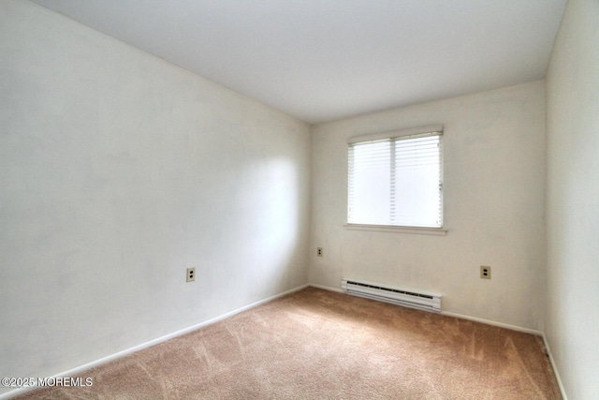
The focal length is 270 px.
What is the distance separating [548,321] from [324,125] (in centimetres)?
305

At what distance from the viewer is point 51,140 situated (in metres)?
1.67

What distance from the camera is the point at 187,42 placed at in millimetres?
1994

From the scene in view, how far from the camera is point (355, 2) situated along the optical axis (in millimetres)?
1558

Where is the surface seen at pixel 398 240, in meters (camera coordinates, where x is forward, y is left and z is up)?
(3.14, -1.14, -0.46)

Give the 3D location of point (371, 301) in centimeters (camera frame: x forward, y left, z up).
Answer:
(320, -84, -119)

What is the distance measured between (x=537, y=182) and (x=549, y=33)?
1.22 meters

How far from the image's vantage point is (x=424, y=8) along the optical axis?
5.24ft

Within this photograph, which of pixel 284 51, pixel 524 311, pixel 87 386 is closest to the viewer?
pixel 87 386

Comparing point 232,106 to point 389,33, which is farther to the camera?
point 232,106

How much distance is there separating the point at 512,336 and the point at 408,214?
4.54ft

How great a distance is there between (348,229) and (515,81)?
2.23 meters

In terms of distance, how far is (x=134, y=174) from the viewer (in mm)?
2045

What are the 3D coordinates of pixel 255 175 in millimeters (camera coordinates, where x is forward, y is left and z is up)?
(3045, 485, 271)

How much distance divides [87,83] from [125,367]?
6.23ft

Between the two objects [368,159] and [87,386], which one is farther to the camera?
[368,159]

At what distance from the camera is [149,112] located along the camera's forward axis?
7.02 ft

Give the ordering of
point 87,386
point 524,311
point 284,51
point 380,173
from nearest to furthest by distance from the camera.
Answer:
point 87,386
point 284,51
point 524,311
point 380,173

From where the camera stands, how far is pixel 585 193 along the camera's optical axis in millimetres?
1259

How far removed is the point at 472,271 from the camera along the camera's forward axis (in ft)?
8.88

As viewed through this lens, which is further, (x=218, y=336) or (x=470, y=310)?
(x=470, y=310)

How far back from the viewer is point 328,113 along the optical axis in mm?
3432

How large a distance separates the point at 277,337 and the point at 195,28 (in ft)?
7.84
